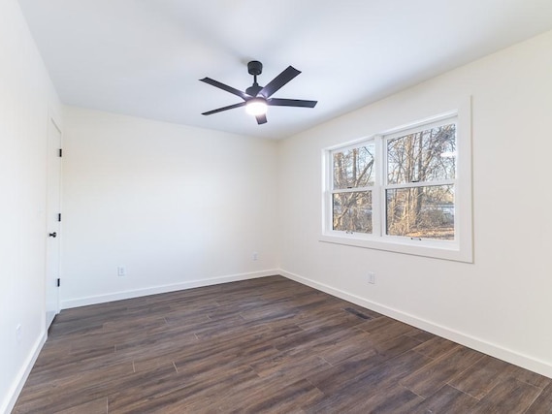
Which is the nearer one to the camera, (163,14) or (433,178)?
(163,14)

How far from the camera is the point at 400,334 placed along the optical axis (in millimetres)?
2649

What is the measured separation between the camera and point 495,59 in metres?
2.31

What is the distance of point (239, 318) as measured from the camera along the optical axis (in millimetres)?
2971

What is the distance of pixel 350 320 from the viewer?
296cm

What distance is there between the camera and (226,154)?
4.39 meters

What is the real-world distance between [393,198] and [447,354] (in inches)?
64.7

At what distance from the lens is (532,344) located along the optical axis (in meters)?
2.12

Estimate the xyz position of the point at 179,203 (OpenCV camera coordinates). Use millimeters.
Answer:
(-1447, -58, 3946)

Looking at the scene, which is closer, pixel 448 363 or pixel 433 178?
pixel 448 363

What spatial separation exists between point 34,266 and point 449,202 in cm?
373

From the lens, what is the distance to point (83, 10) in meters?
1.70

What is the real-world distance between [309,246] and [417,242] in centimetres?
164

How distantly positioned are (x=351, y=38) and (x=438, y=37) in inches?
25.2

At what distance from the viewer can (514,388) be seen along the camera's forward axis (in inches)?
75.1

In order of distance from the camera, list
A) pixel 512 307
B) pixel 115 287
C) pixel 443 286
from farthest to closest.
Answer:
pixel 115 287 > pixel 443 286 > pixel 512 307

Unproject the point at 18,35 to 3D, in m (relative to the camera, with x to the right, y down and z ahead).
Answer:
(-1.69, -1.13, 1.68)

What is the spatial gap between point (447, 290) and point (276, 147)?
3.41 meters

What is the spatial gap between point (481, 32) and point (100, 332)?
4.14 meters

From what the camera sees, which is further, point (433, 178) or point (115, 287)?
point (115, 287)

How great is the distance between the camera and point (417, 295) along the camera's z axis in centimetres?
283

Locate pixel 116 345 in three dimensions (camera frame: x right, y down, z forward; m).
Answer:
(-1.44, 1.25, 2.34)

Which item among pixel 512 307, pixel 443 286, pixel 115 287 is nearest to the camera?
pixel 512 307
